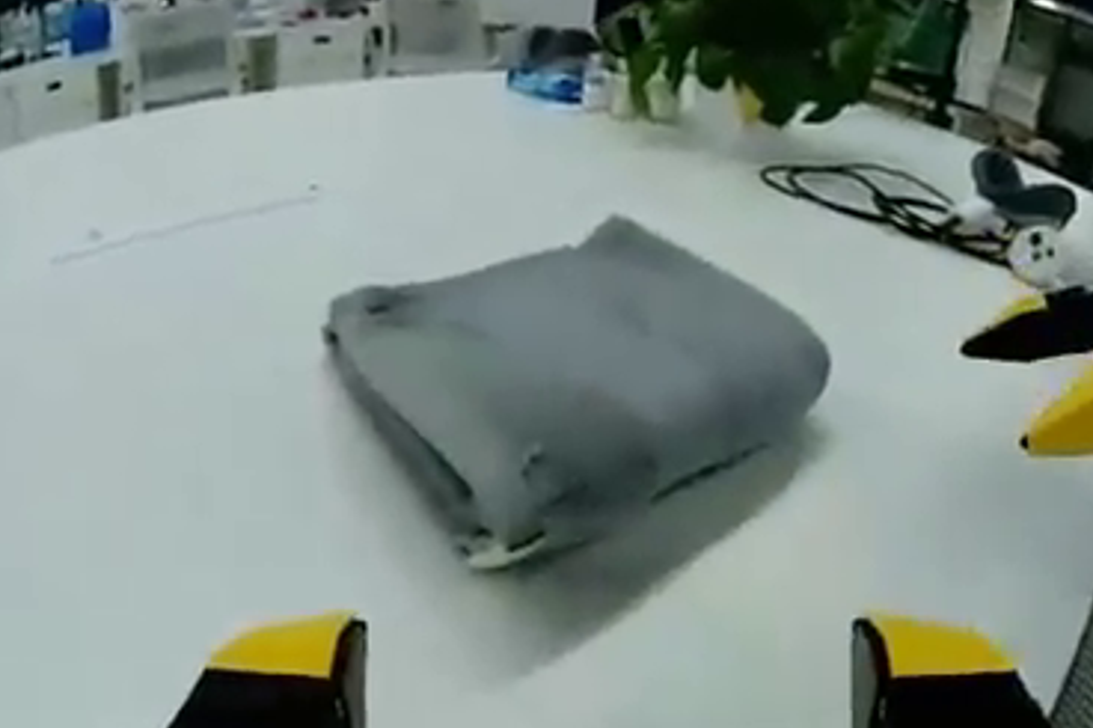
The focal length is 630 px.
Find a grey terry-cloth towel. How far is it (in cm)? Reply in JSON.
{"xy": [553, 387], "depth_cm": 21.1}
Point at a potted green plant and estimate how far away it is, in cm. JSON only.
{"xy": [779, 31], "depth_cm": 65.7}
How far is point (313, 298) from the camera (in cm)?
33.2
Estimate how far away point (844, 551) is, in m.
0.23
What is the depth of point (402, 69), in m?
2.49
